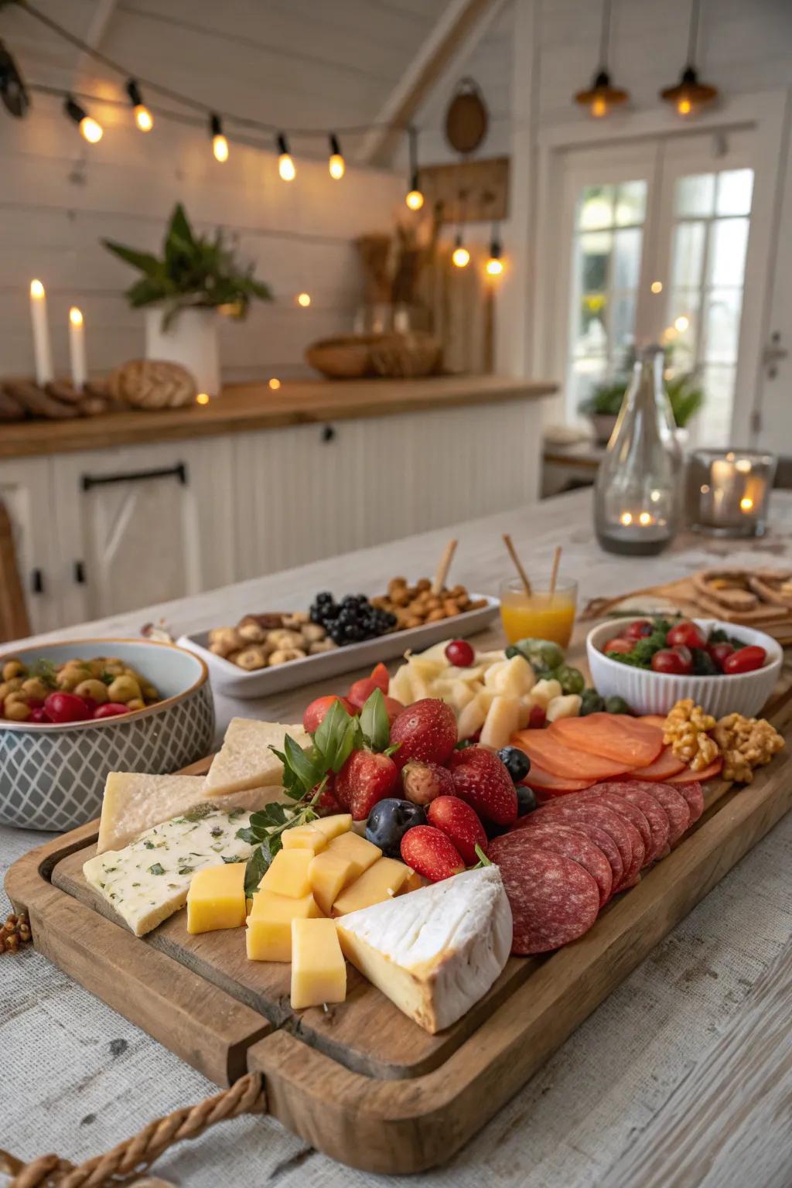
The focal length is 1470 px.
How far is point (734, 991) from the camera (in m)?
0.902
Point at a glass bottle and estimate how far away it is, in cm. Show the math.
Location: (639, 465)
Endpoints: (632, 554), (653, 345)
Size in pixels = sqrt((653 - 632)^2 + (554 - 345)^2) = 210 px
Real size: about 24.8 cm
Depth = focal length * real size / size in pixels = 1470 * 24.8 / 210 = 173.6 cm
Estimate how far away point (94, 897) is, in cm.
94.2
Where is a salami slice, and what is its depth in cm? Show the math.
Location: (544, 896)
Endpoints: (506, 834), (572, 940)
Size in pixels = sqrt((572 - 506)^2 + (940 - 834)^2) = 125 px
Real size: about 7.7 cm
Depth = focal length * real size / size in pixels = 1470 * 7.7 / 125 = 90.6 cm
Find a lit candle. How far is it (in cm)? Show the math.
Location: (40, 332)
Endpoints: (35, 281), (44, 384)
Size in pixels = sqrt((44 - 35)^2 + (384 - 281)^2) = 103 px
Real size: about 16.0 cm
Depth = focal length * real size / size in pixels = 1470 * 16.0 / 103 = 228.3 cm
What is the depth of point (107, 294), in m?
2.780
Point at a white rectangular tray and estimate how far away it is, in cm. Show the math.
Location: (336, 656)
Endpoints: (213, 680), (493, 618)
Size in pixels = sqrt((493 - 213)^2 + (680 - 618)^2) = 287 px
Real size: about 24.9 cm
Depth = focal length * real size / size in pixels = 1470 * 24.9 / 287 = 127.5 cm
